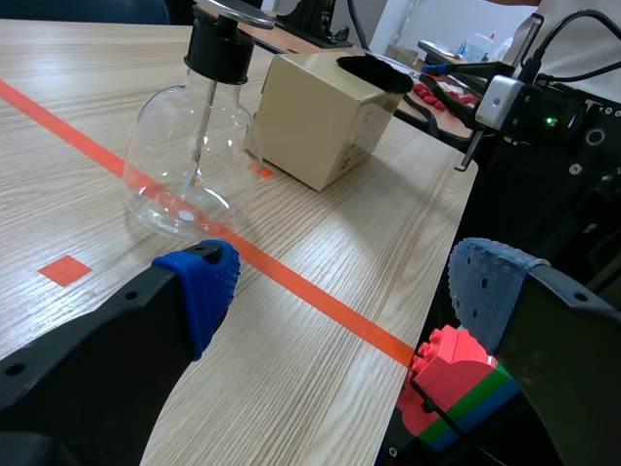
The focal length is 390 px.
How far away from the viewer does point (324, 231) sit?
35.4cm

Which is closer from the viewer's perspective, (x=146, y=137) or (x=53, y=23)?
(x=146, y=137)

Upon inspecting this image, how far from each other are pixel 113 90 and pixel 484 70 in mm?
399

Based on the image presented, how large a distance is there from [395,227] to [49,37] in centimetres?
47.6

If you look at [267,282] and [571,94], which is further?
[571,94]

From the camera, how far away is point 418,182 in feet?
1.700

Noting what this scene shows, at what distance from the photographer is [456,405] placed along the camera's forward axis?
24.4 centimetres

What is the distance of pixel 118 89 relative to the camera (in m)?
0.431

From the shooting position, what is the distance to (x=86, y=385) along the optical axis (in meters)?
0.069

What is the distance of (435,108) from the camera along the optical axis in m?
0.894

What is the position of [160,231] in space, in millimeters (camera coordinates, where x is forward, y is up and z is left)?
(274, 1, 106)

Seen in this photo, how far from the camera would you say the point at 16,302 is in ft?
0.669

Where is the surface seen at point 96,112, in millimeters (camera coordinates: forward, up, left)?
(379, 119, 210)

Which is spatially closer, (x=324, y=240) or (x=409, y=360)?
(x=409, y=360)

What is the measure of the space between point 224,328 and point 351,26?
1329mm

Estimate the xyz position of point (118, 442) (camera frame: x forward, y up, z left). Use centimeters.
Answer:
(7.9, -4.4, 4.0)

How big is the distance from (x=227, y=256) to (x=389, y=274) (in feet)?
0.790

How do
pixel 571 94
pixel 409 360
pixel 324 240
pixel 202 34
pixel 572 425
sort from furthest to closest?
1. pixel 571 94
2. pixel 324 240
3. pixel 409 360
4. pixel 202 34
5. pixel 572 425

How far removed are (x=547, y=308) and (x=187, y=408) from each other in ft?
0.567

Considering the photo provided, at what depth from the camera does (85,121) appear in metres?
0.358

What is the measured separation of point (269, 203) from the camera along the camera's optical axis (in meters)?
0.359

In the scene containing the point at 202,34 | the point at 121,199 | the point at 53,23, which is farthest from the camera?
the point at 53,23

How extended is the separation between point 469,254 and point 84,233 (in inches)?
9.60
